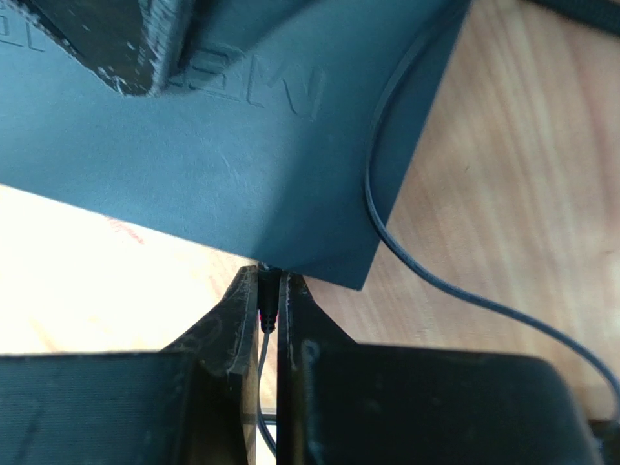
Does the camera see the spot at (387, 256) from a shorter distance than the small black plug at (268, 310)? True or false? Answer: false
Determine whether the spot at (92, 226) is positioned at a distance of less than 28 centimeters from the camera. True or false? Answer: true
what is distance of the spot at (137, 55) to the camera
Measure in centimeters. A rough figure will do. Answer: 7 centimeters
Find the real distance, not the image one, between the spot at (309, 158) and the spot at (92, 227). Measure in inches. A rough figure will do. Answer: 4 inches
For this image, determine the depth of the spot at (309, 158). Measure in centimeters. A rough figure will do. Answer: 10 centimeters
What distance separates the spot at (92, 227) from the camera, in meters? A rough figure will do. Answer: 0.15 meters
